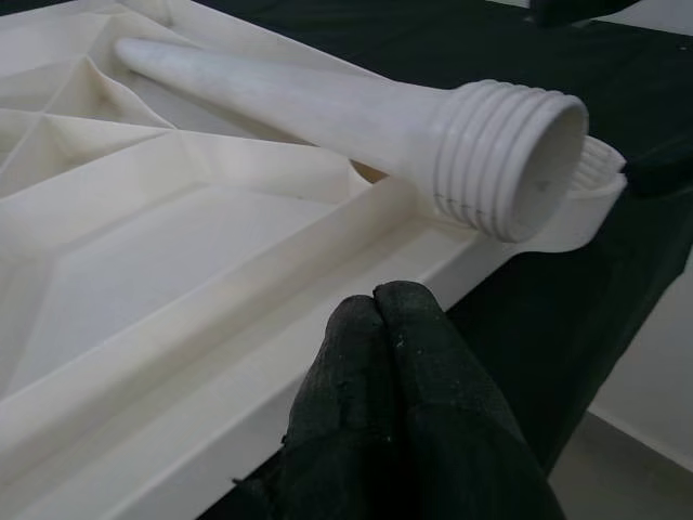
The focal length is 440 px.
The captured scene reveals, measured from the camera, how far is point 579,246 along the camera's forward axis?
0.23 meters

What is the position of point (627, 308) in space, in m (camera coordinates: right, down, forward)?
(0.135, 0.024, 0.214)

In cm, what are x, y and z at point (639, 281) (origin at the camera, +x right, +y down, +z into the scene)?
(14.7, 1.2, 22.3)

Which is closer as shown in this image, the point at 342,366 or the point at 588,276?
the point at 342,366

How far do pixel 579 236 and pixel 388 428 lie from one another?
0.20 metres

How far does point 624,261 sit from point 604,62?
25.9cm

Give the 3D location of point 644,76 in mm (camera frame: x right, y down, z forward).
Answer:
(251, -155, 374)

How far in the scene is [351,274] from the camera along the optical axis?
0.560ft

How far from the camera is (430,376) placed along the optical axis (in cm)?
6.4

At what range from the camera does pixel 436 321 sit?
0.08 m

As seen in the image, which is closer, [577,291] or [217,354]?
[217,354]

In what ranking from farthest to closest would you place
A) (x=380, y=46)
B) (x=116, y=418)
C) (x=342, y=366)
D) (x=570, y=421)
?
(x=380, y=46)
(x=570, y=421)
(x=116, y=418)
(x=342, y=366)

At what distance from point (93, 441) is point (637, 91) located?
426mm

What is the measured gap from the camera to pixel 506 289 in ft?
0.70

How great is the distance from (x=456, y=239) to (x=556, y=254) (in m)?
0.08

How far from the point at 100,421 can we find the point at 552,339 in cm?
18.1

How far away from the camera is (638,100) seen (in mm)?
345

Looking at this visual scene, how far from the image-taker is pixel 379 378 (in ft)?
0.22

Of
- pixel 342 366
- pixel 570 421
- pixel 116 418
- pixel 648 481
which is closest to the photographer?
pixel 342 366

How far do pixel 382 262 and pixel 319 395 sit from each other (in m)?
0.11

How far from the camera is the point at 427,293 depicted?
0.296ft

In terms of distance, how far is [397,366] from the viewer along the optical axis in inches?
2.71
